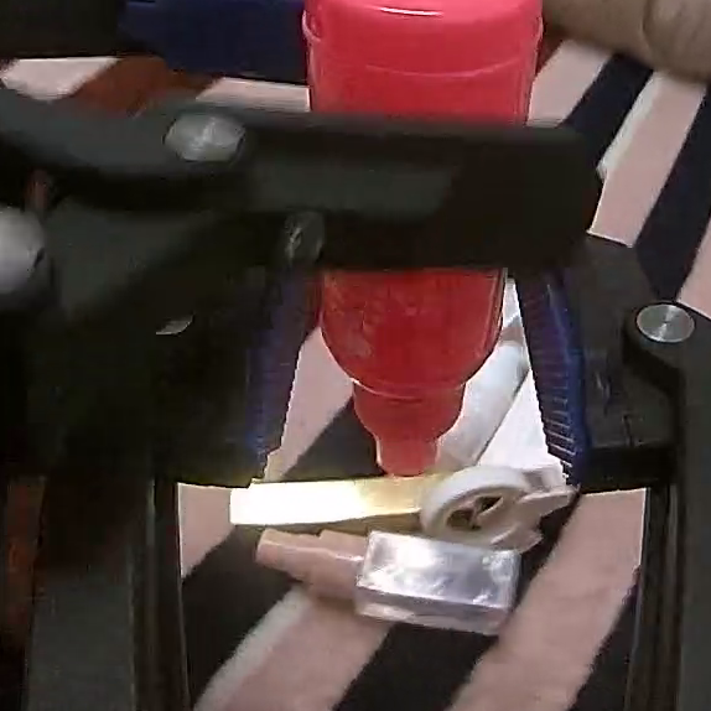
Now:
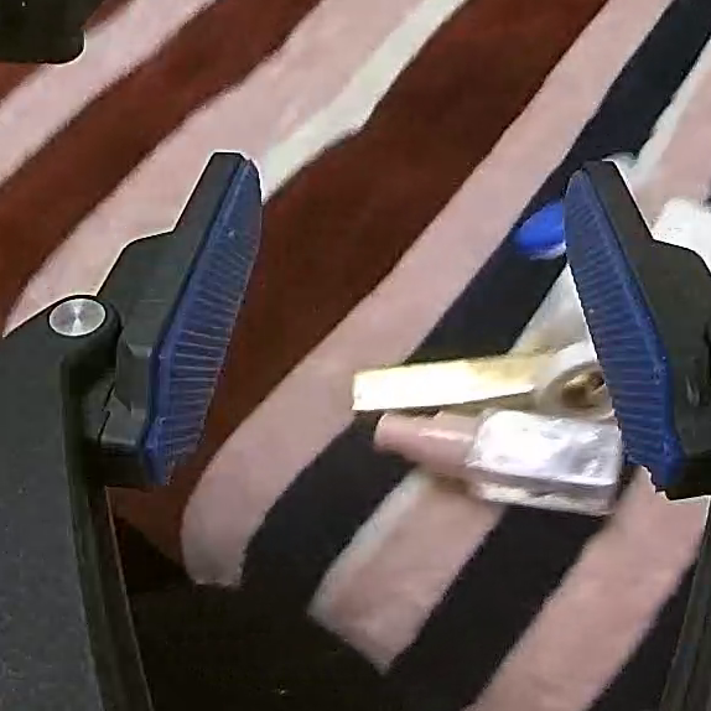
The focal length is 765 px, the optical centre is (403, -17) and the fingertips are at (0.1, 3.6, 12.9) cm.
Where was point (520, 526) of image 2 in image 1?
[409, 645]
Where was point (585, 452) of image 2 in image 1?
[476, 576]
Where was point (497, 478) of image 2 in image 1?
[384, 598]
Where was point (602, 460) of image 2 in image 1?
[494, 587]
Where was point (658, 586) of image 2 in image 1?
[555, 704]
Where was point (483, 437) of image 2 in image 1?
[371, 557]
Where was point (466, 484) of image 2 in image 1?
[352, 604]
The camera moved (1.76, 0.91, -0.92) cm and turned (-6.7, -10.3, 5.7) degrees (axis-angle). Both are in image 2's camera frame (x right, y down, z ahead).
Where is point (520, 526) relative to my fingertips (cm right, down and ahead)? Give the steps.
In image 1: (409, 645)
Lens distortion: too large to triangulate
Estimated depth ≈ 21.8 cm
Right of the camera ≈ 4.1 cm
Down from the camera ≈ 19.2 cm
From the fingertips = (right, down, depth) - fingertips = (4.1, 19.2, 21.8) - (0.1, 3.6, 12.9) = (4.0, 15.6, 8.9) cm
Between the fingers? no
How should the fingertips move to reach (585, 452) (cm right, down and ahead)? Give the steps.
In image 1: (476, 576)
Lens distortion: noticeable, but triangulation still works here
Corrected for the turn = (476, 576) rotated by (6.7, 10.3, -5.7) degrees = (660, 447)
Disparity in x = 660 - 585 = 75 px
Pixels from centre = 660 - 403 = 257 px
Depth = (focal length · move right - pixels from centre · move ahead) / disparity = (765 · 1.76 - 257 · (-0.92)) / 75 = (1346.4 - (-236.44)) / 75 = 1582.84 / 75 = 21.1 cm
Right of the camera ≈ 6.0 cm
Down from the camera ≈ 15.3 cm
From the fingertips = (right, down, depth) - fingertips = (6.0, 15.3, 21.1) - (0.1, 3.6, 12.9) = (5.9, 11.7, 8.2) cm
Between the fingers? no
